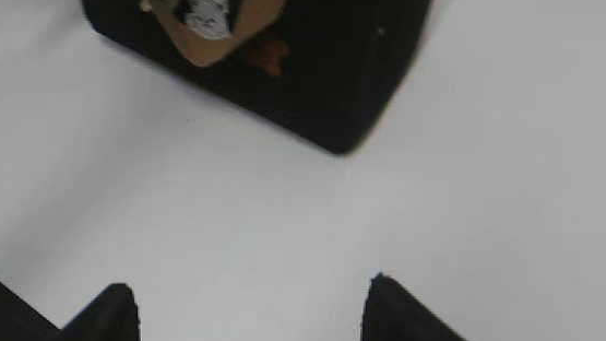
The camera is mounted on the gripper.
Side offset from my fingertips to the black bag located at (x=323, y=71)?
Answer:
The side-to-side move that centers the gripper on the black bag located at (x=323, y=71) is 5.1 centimeters right.
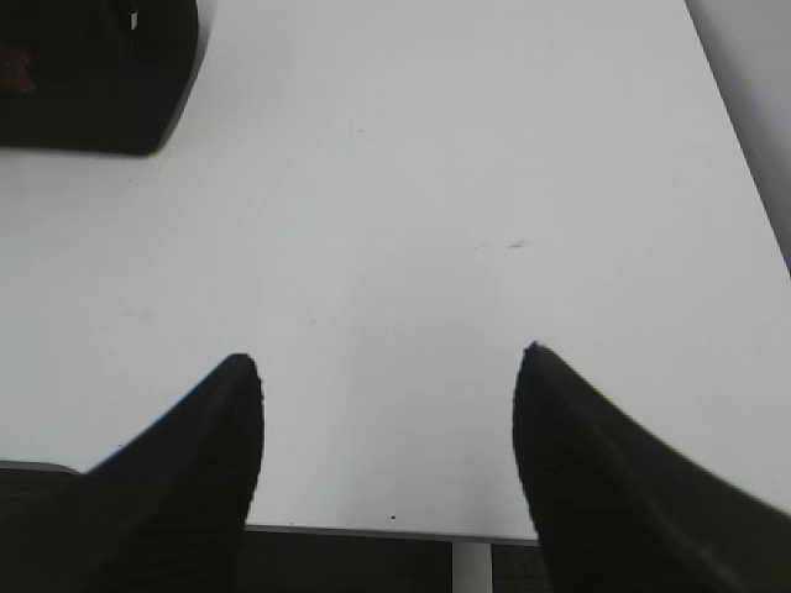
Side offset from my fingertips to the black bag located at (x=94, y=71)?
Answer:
The side-to-side move that centers the gripper on the black bag located at (x=94, y=71) is 17.7 centimeters left.
